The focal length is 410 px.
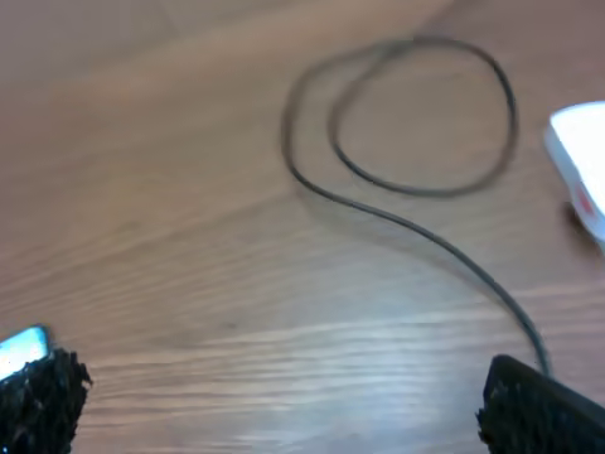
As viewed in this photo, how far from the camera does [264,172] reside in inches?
14.75

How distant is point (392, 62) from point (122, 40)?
0.324 metres

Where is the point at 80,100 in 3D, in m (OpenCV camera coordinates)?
(-0.270, -0.154, 0.483)

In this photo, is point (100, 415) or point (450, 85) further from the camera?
point (450, 85)

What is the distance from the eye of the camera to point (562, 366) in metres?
0.258

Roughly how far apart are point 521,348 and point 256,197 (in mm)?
231

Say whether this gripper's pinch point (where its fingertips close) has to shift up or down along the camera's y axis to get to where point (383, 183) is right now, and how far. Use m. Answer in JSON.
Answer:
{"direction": "up", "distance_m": 0.070}

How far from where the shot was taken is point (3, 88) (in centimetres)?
52.0

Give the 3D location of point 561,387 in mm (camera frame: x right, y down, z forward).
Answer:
(48, 30, 77)

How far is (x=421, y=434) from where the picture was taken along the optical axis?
0.844 ft

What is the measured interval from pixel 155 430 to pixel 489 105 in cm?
37.3

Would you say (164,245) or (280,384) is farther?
(164,245)

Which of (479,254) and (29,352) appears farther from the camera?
(29,352)

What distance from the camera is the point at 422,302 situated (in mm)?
293

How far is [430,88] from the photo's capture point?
1.233 ft

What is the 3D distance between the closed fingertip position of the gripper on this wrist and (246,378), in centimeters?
21.7

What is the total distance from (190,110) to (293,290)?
0.776 ft

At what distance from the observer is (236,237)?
35.0 cm

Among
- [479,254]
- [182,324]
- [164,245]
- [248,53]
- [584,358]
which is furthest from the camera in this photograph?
[248,53]

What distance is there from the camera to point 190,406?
0.295m

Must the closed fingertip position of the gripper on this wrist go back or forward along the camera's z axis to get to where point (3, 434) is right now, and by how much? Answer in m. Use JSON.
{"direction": "back", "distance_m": 0.028}

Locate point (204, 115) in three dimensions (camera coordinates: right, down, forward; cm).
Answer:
(-10.3, -11.7, 42.5)

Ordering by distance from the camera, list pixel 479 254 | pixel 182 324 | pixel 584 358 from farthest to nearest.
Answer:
pixel 182 324 → pixel 479 254 → pixel 584 358

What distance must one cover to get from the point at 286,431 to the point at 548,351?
17.7 cm

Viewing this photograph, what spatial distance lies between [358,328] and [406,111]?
0.654 feet

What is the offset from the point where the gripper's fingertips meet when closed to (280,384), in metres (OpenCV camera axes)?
(-0.012, 0.077, 0.194)

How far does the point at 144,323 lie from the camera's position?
33.2cm
